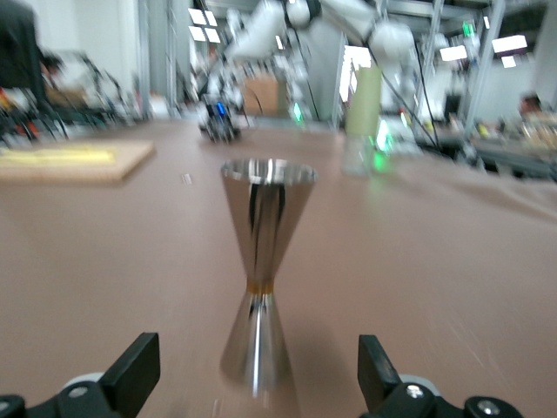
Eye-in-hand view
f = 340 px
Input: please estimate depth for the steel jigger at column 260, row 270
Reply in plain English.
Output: The camera is 17 centimeters from the steel jigger at column 260, row 270.
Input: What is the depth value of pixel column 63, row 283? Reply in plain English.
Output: 26 centimeters.
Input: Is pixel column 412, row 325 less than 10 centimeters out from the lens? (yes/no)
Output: no
